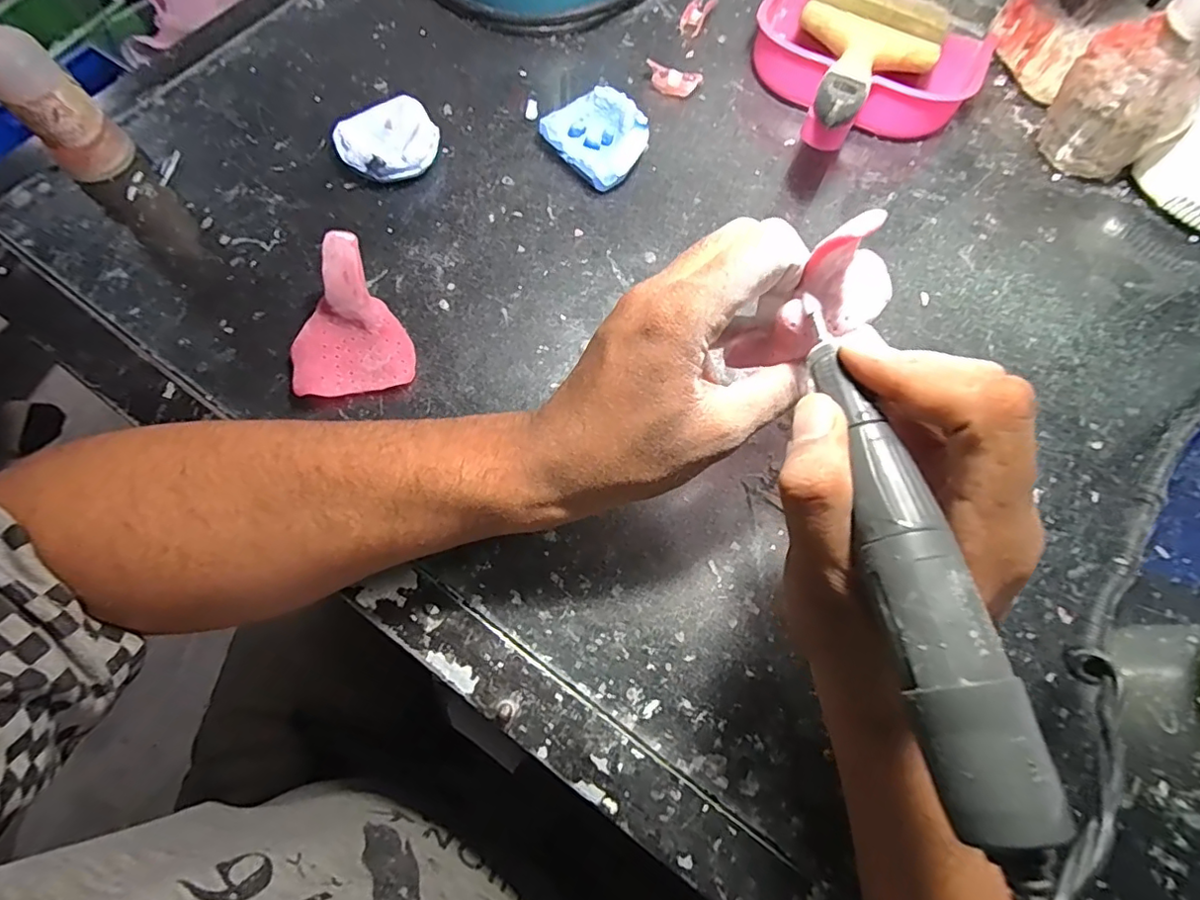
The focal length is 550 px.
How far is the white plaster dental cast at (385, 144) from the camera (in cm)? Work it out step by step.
Endpoints: (345, 164), (435, 123)
Actual size: about 6.4 cm
Size in pixels = sqrt((435 - 345)^2 + (164 - 123)^2) = 99 px
Distance from the camera = focal length * actual size / size in pixels = 550 * 6.4 / 99 = 35.6 cm
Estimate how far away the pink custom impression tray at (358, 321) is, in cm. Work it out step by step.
Endpoints: (338, 230), (338, 397)
Actual size: about 8.9 cm
Size in pixels = 397 - 230 = 167 px
Distance from the camera = focal length * actual size / size in pixels = 550 * 8.9 / 167 = 29.3 cm
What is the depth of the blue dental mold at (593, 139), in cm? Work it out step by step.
Endpoints: (551, 112), (622, 182)
Actual size: about 6.6 cm
Size in pixels = sqrt((622 - 551)^2 + (182 - 112)^2) = 100 px
Distance from the camera = focal length * actual size / size in pixels = 550 * 6.6 / 100 = 36.3 cm
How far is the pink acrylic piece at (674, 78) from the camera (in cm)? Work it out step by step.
Endpoints: (647, 63), (703, 79)
Actual size: about 4.1 cm
Size in pixels = sqrt((703 - 647)^2 + (79 - 63)^2) = 58 px
Distance from the camera = focal length * actual size / size in pixels = 550 * 4.1 / 58 = 38.9 cm
